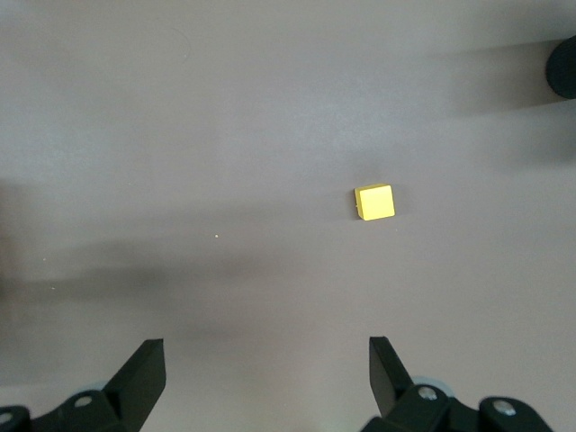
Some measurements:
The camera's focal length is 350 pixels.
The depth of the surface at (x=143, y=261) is 61.7 cm.
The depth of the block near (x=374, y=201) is 54.9 cm.
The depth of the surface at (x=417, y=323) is 63.3 cm.
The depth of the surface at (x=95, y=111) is 57.5 cm.
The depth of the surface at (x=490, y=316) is 62.9 cm.
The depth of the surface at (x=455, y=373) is 64.8 cm.
